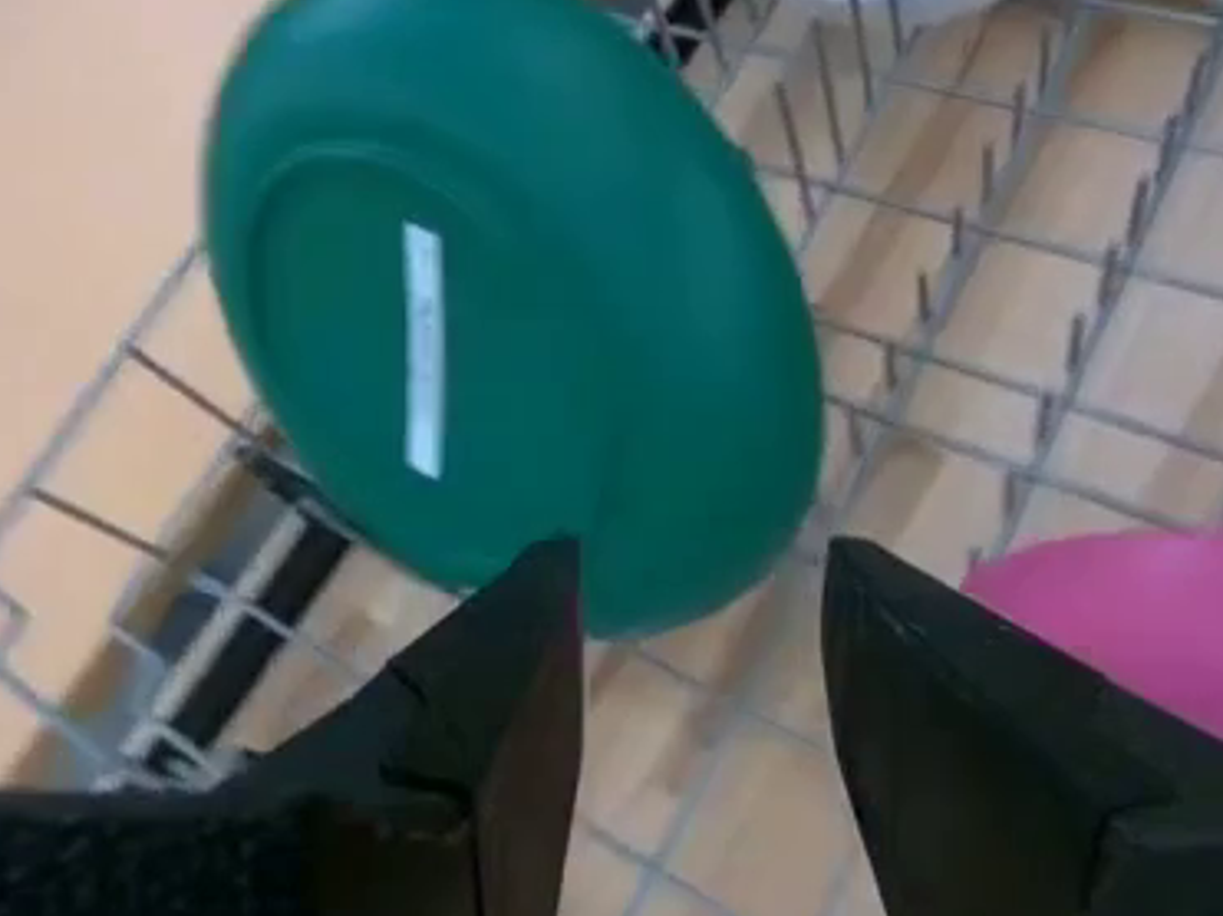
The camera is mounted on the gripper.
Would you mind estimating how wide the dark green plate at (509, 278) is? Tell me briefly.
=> The dark green plate at (509, 278): about 22.3 cm.
